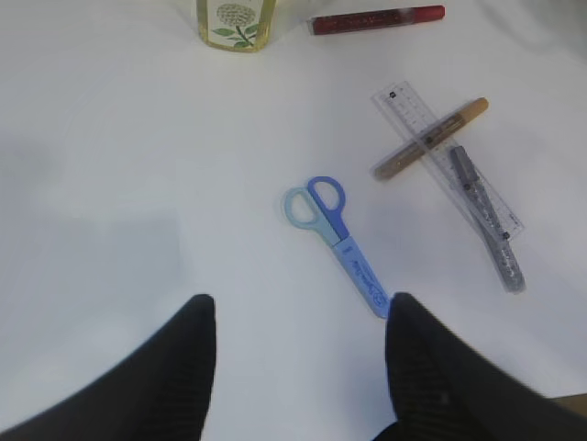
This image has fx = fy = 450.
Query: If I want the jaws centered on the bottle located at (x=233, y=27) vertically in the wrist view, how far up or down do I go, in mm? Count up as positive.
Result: +76
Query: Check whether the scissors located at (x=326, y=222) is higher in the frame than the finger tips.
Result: Yep.
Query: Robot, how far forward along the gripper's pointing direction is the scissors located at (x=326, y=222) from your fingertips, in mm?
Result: 225
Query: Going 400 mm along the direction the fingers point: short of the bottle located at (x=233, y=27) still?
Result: Nope.
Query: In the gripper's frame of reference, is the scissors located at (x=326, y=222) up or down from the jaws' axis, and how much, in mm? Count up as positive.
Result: -67
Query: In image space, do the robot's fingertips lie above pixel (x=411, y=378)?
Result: Yep.
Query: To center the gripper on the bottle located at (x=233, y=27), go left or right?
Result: left
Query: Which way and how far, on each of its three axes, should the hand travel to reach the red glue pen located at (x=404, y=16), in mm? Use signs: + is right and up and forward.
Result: +98, +85, +354
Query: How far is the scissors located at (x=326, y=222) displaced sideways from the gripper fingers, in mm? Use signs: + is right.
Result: +22
